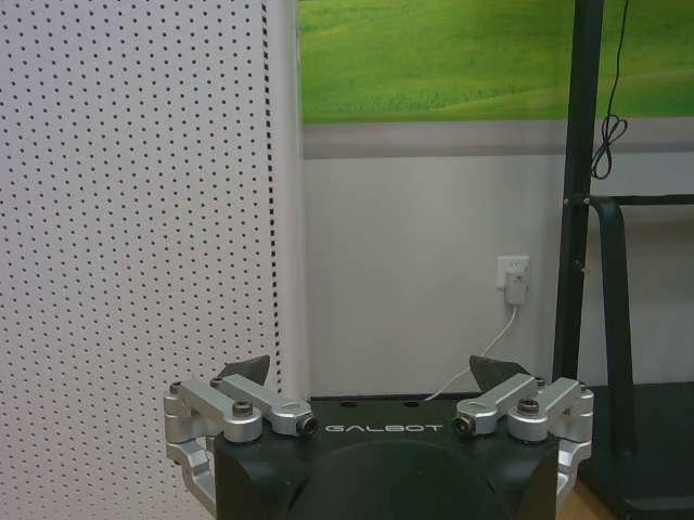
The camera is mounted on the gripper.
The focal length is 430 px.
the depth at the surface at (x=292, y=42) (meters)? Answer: 0.556 m
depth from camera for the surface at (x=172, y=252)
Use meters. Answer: 0.541 m
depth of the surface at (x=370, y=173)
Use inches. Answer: 41.1 in
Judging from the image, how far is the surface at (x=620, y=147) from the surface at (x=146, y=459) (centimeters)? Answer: 120.5 cm
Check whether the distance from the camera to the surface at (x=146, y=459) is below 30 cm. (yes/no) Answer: No
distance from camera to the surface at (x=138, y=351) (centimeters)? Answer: 55.9 cm
